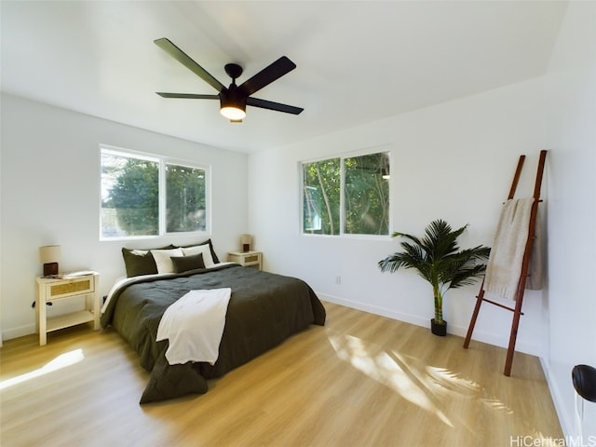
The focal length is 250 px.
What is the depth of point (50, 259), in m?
2.635
